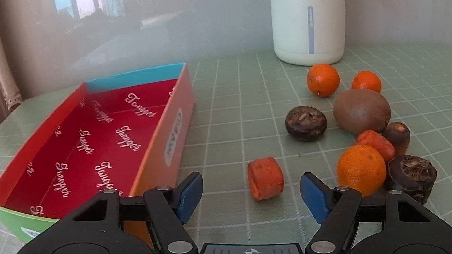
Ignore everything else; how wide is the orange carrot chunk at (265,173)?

approx. 2.5 centimetres

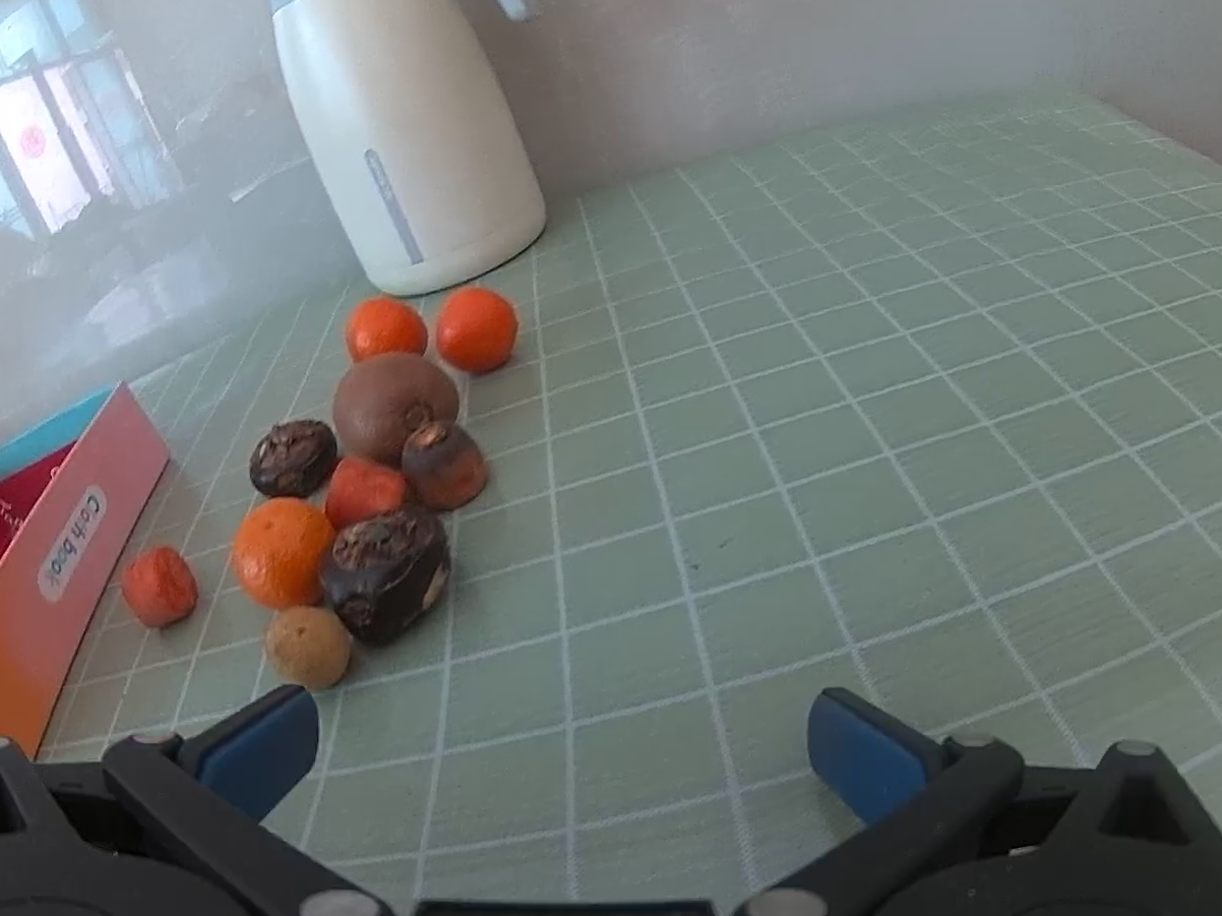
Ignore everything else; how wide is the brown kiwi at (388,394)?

approx. 5.0 centimetres

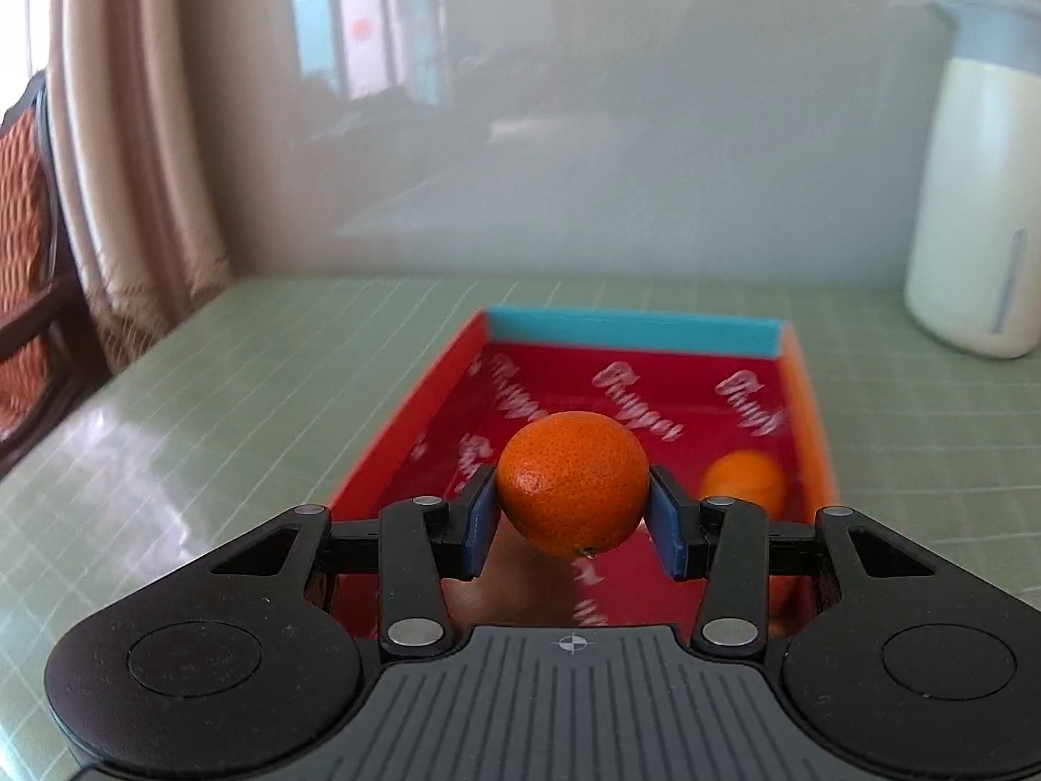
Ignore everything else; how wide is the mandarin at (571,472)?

approx. 3.6 centimetres

